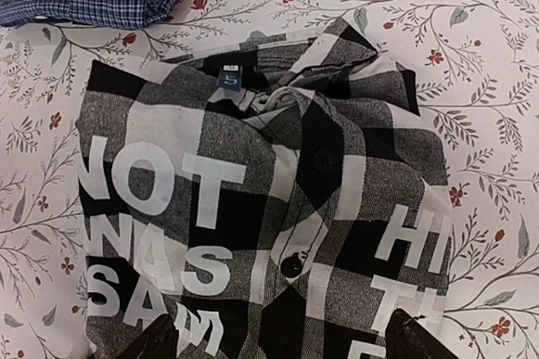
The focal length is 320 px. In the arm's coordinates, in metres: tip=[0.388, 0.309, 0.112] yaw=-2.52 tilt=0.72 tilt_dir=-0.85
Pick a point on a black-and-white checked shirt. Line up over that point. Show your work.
Black-and-white checked shirt: pixel (272, 213)
Where the gripper would land: (293, 297)
Error right in the image ≈ -0.008 m
Error up in the image ≈ 0.045 m
Image right, in the arm's axes = (cos(yaw), sin(yaw)) = (cos(-2.52), sin(-2.52)) = (-0.813, -0.582)
Image up, in the arm's axes = (-sin(yaw), cos(yaw)) = (0.582, -0.813)
Move = error right × image right + error up × image up = -0.008 × (-0.813, -0.582) + 0.045 × (0.582, -0.813) = (0.033, -0.032) m
New position = tip + move = (0.388, 0.309) + (0.033, -0.032) = (0.421, 0.277) m
Distance to move = √(0.033² + (-0.032)²) = 0.046 m
Already lined up (within 0.02 m)? 0.046 ≥ 0.02, so no
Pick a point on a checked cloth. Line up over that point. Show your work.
Checked cloth: pixel (140, 0)
Where the gripper would land: (293, 297)
Error right in the image ≈ -0.102 m
Error up in the image ≈ 0.198 m
Image right, in the arm's axes = (cos(yaw), sin(yaw)) = (cos(-2.52), sin(-2.52)) = (-0.813, -0.582)
Image up, in the arm's axes = (-sin(yaw), cos(yaw)) = (0.582, -0.813)
Move = error right × image right + error up × image up = -0.102 × (-0.813, -0.582) + 0.198 × (0.582, -0.813) = (0.198, -0.102) m
New position = tip + move = (0.388, 0.309) + (0.198, -0.102) = (0.586, 0.207) m
Distance to move = √(0.198² + (-0.102)²) = 0.223 m
Already lined up (within 0.02 m)? 0.223 ≥ 0.02, so no
